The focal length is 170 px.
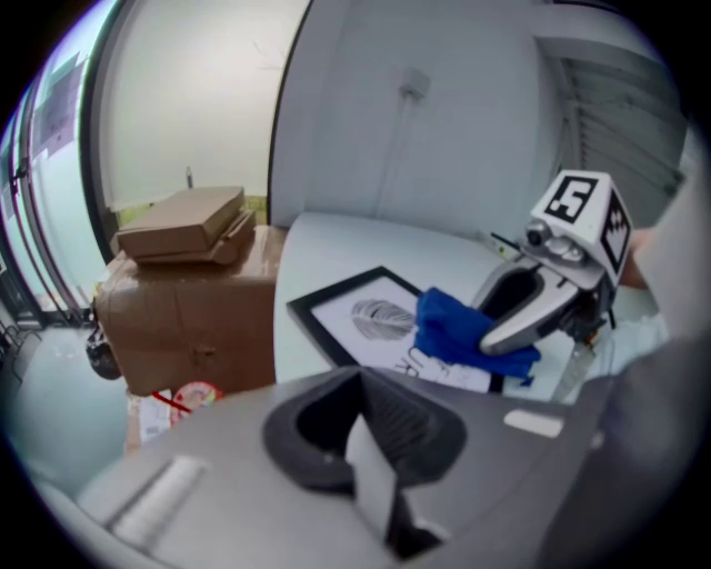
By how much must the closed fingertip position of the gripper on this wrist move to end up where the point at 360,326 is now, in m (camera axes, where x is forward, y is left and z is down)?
(0.045, 0.004, -0.013)

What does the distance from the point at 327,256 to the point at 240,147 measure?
69.0 centimetres

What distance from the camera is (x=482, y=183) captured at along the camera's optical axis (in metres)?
0.590

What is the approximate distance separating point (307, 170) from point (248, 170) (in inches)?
15.28

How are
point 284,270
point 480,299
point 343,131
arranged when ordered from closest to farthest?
point 480,299 < point 284,270 < point 343,131

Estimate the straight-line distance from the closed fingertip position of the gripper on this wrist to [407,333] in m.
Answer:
0.064

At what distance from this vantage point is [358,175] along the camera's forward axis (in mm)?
465

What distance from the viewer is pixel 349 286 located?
19.9 centimetres

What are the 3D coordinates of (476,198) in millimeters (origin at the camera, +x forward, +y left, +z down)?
(625, -550, -391)

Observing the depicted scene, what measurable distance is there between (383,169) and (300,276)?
0.472 meters

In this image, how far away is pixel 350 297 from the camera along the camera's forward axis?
18.5 cm

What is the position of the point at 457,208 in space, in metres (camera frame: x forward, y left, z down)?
(0.631, -0.440, -0.327)

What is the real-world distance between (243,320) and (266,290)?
0.072 m

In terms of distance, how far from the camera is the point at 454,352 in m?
0.131

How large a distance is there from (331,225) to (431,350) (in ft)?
1.207

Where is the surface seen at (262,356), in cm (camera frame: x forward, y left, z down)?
(29.4, 18.5, 14.5)

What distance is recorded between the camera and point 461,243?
0.569 meters

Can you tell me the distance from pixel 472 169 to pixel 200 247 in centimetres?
91.1

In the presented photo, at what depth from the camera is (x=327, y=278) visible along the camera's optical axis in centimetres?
22.0

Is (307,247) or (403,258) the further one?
(403,258)

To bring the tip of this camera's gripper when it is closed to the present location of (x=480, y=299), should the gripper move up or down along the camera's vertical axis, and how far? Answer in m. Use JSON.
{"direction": "up", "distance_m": 0.036}

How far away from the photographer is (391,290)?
0.210 metres

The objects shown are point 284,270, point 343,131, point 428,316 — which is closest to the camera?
point 428,316

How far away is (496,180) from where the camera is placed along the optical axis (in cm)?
59.6

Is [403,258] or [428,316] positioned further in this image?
[403,258]

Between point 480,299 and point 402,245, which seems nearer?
point 480,299

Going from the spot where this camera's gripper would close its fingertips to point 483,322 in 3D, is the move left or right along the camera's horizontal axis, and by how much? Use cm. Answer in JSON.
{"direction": "right", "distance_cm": 10.7}
